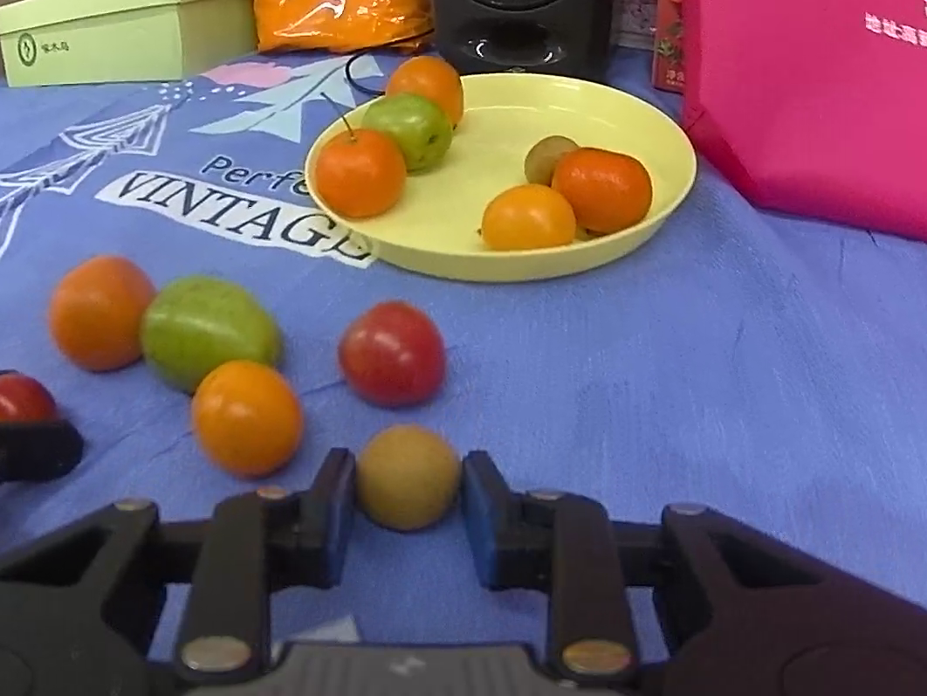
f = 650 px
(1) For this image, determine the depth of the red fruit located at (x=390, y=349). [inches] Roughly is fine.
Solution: I'd say 7 inches.
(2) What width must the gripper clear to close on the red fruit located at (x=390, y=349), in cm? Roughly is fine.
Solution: Around 3 centimetres across.
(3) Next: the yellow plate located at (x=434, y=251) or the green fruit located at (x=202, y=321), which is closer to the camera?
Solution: The green fruit is nearer the lens.
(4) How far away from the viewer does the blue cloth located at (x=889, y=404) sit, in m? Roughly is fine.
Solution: It's about 0.17 metres away.
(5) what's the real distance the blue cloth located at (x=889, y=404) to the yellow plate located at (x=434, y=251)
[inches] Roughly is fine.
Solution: About 7 inches apart.
